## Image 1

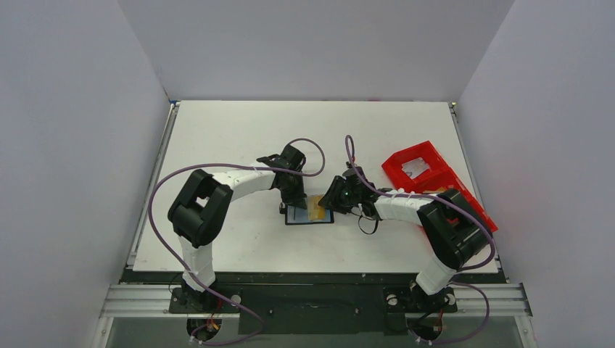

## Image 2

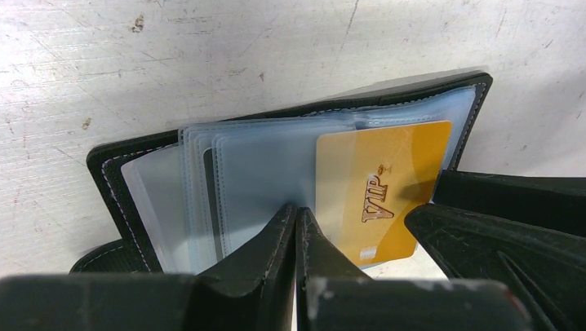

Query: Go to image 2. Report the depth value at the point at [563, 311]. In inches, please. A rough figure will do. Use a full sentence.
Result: The point at [563, 311] has a depth from the camera of 4 in.
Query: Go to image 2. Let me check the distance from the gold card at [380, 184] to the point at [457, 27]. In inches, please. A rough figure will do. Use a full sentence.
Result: In the real scene, the gold card at [380, 184] and the point at [457, 27] are separated by 3 in, point to point.
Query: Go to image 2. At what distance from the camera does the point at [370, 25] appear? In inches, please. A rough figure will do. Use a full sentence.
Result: In camera coordinates, the point at [370, 25] has a depth of 5 in.
